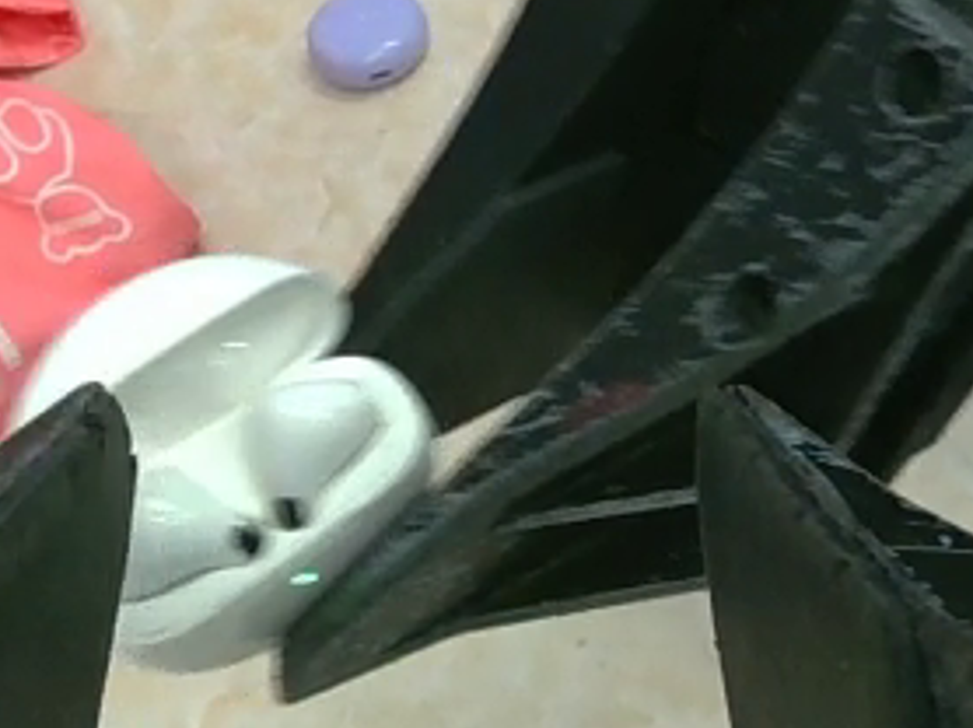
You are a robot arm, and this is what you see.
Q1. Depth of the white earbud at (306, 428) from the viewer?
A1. Roughly 16.8 cm.

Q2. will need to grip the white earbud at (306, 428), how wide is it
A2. Roughly 1.7 cm.

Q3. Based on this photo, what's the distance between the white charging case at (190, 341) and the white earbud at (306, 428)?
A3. Roughly 1.8 cm.

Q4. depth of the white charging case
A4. Roughly 16.5 cm.

